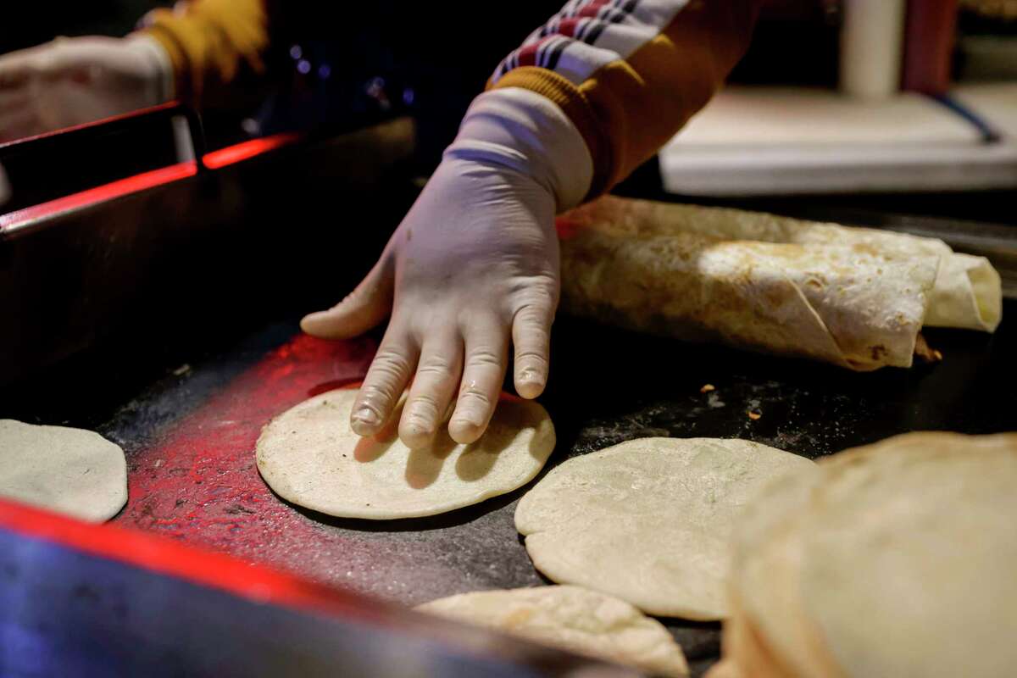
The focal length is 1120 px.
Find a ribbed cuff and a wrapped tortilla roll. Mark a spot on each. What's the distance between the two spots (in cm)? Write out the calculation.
Ribbed cuff: at (573, 113), depth ≈ 62.7 cm
Wrapped tortilla roll: at (769, 281), depth ≈ 61.9 cm
Difference across the image ≈ 14.3 cm
Depth difference = 62.7 − 61.9 = 0.8 cm
Straight-line distance = √(difference across the image² + depth difference²) = √(14.3² + 0.8²) = 14.3 cm
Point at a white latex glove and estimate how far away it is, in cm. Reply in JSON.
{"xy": [469, 275], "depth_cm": 59.7}
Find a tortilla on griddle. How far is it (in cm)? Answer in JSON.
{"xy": [392, 467], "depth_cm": 55.1}
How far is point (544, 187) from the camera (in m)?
0.632
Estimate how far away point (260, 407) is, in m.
0.606
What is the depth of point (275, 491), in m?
0.539
